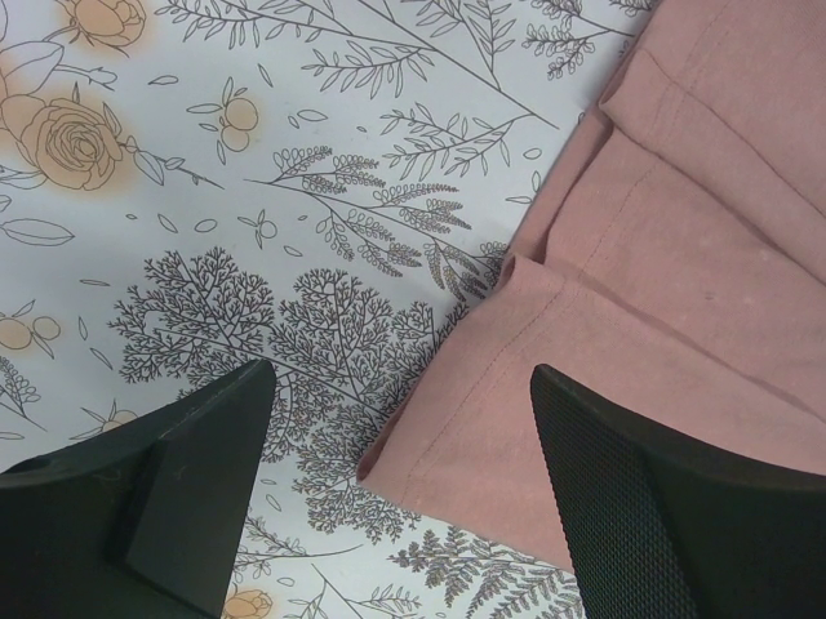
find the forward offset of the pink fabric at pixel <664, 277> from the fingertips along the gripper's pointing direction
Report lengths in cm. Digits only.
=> 5.2
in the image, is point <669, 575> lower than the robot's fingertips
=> yes
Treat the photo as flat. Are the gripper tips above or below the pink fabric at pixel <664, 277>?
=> below
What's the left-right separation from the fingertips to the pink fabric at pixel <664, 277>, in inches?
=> right: 4.0
